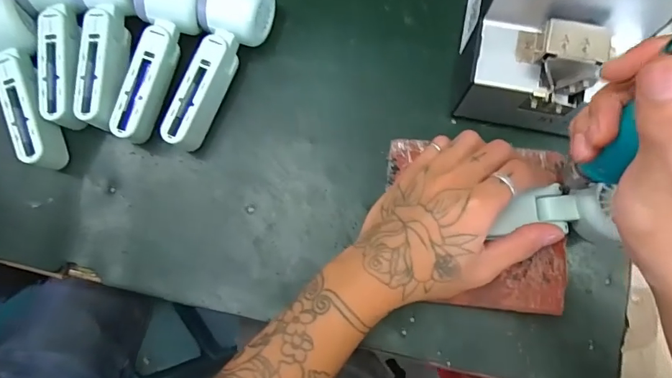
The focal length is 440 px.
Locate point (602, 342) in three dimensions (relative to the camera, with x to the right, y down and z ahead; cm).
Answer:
(22.5, 13.0, 36.6)

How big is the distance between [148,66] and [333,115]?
172 mm

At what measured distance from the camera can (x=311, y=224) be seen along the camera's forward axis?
40.1 centimetres

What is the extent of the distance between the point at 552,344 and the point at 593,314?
44 mm

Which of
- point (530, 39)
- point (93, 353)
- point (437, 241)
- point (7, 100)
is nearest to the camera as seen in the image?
point (437, 241)

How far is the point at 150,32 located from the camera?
1.290ft

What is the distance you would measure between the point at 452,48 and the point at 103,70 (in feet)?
1.055

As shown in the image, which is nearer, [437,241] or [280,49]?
[437,241]

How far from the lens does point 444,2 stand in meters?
0.426

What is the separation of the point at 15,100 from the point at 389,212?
0.345 m

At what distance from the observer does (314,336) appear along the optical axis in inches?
11.86

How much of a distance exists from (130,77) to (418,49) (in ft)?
0.871

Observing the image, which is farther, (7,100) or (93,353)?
(93,353)

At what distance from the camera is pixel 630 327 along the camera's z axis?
14.43 inches

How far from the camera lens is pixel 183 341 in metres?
1.182

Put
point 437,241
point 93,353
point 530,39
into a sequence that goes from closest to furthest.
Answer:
point 437,241 → point 530,39 → point 93,353

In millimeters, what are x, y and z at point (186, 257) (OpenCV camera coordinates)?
(-131, 60, 389)

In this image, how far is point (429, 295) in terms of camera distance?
1.001 ft

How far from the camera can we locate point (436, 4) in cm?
42.7

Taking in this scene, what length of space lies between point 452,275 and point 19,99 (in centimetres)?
39.7

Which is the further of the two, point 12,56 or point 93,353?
point 93,353

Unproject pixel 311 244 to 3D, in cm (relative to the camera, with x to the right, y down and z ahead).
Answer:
(-2.2, 5.0, 39.9)

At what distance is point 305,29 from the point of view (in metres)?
0.435
